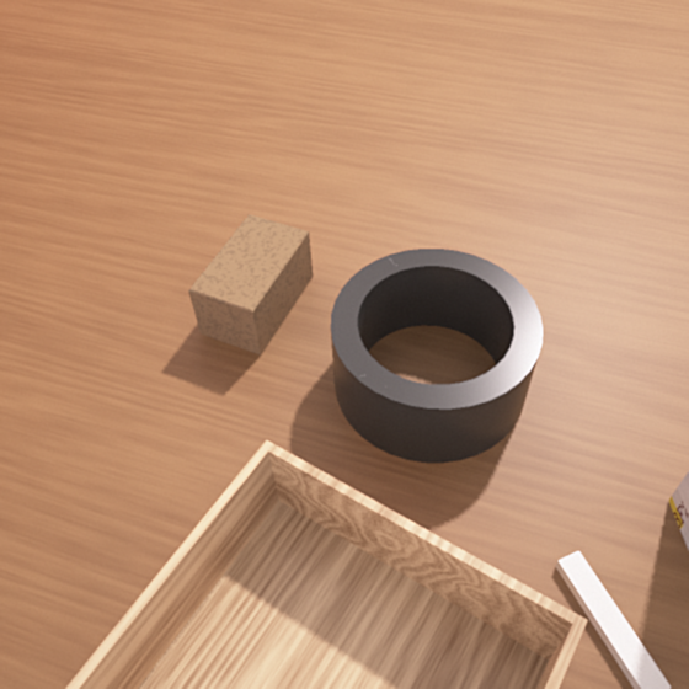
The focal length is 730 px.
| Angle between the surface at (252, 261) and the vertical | 90° |
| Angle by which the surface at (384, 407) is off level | 90° |
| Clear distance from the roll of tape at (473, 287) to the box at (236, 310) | 4 cm |
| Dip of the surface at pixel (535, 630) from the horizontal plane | 90° |
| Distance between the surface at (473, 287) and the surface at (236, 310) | 12 cm |
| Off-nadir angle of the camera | 39° |
